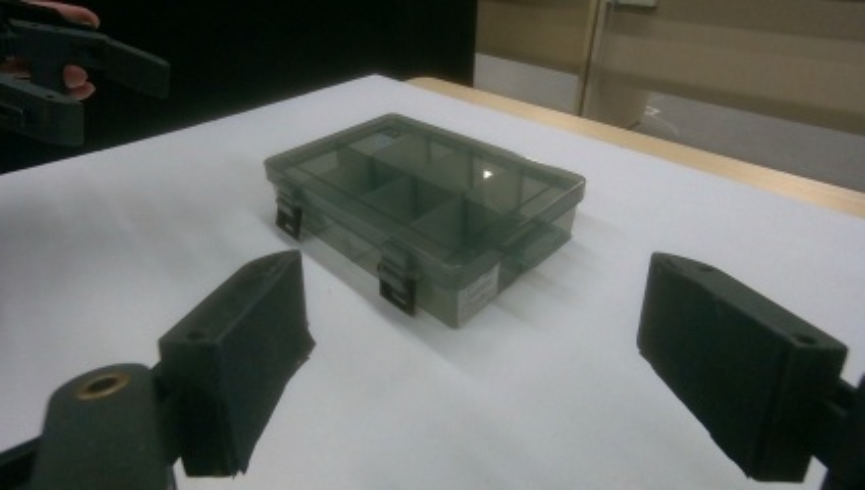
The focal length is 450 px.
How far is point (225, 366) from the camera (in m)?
0.065
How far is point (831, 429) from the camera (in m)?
0.063
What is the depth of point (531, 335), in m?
0.249
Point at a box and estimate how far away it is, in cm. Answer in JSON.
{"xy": [445, 213], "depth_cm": 27.6}
